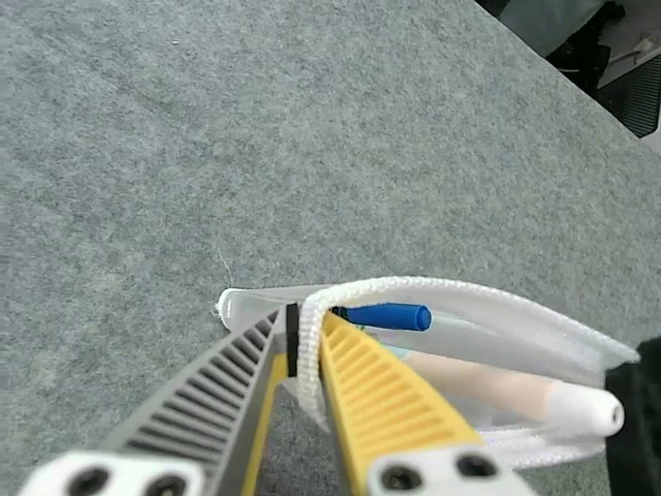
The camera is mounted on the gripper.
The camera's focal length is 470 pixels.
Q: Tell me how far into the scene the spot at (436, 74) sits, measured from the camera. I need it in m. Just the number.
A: 0.408
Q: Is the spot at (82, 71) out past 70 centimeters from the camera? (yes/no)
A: No.
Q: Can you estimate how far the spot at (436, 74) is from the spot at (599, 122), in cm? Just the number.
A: 19.3
